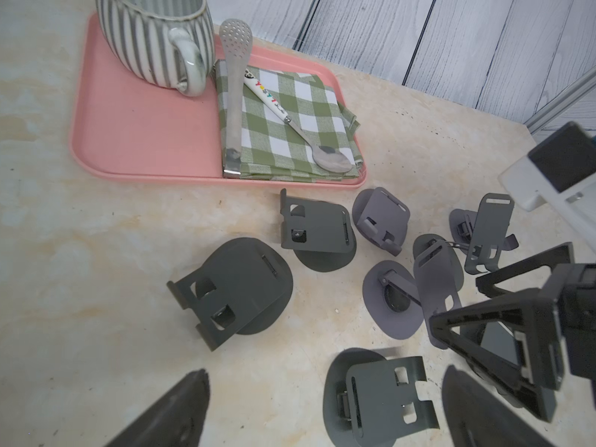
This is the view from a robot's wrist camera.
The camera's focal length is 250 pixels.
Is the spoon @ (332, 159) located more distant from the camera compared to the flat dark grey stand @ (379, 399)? yep
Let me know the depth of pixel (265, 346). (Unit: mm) 214 millimeters
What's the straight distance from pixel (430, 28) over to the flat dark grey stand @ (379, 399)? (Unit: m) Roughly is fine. 0.57 meters
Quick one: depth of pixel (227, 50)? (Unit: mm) 284 millimeters
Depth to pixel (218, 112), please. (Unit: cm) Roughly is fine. 30 centimeters
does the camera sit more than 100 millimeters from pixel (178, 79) yep
